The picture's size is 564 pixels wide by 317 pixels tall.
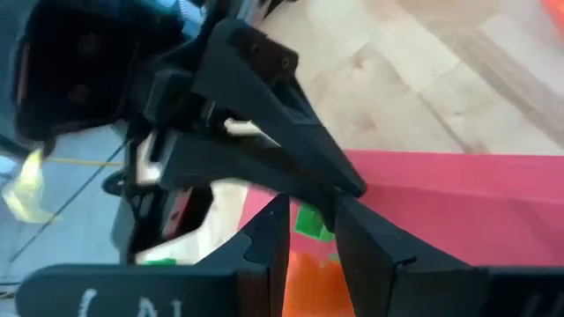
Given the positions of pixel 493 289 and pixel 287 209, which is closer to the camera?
pixel 493 289

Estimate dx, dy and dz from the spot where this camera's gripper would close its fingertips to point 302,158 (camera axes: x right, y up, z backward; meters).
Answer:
(-0.003, 0.020, -0.001)

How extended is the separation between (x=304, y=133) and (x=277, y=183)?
0.023 m

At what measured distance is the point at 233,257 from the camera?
0.062m

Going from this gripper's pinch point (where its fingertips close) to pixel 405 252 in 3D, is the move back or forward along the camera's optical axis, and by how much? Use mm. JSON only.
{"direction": "back", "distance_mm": 46}

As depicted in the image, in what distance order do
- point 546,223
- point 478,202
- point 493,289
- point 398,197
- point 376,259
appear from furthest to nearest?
point 398,197
point 478,202
point 546,223
point 376,259
point 493,289

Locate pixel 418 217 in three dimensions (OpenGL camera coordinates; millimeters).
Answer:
(110, -46, -234)

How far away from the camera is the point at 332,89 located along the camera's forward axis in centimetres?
33.8

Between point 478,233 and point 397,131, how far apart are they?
109 millimetres

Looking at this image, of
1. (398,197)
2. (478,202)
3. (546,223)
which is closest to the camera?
(546,223)

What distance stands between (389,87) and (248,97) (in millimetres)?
223

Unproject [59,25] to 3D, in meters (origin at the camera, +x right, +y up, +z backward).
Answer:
(-0.071, 0.043, -0.089)

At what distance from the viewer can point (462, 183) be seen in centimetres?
21.4

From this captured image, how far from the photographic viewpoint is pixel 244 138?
134 mm

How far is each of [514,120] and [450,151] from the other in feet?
0.157

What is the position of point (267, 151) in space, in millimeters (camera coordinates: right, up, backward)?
(-7, 4, -126)

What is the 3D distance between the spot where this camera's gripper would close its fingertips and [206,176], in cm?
4.7

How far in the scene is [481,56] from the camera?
0.245 meters

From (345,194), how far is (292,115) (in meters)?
0.036

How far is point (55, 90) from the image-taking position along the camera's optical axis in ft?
0.321

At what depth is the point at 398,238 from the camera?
0.229 feet

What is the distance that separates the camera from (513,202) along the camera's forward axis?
0.198 meters

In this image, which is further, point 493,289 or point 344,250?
point 344,250

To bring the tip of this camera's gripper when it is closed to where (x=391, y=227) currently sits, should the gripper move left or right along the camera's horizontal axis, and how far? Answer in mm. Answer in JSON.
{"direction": "right", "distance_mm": 19}

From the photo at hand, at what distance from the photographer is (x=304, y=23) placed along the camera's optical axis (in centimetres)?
41.3

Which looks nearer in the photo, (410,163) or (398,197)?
(410,163)

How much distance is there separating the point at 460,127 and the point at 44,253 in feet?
14.492
